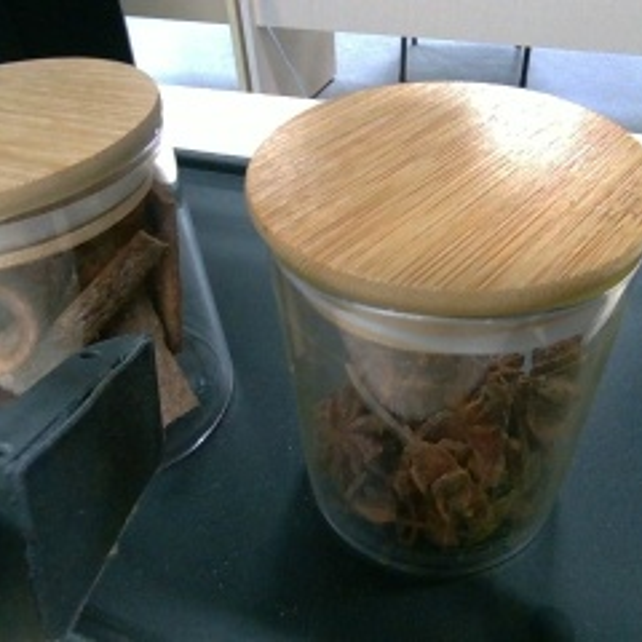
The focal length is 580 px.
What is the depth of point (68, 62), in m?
0.135
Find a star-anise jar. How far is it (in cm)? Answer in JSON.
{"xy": [453, 327], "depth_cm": 8.0}
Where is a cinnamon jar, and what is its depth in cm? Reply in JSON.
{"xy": [4, 228], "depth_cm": 9.9}
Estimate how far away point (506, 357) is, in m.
0.085
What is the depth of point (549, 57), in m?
2.228
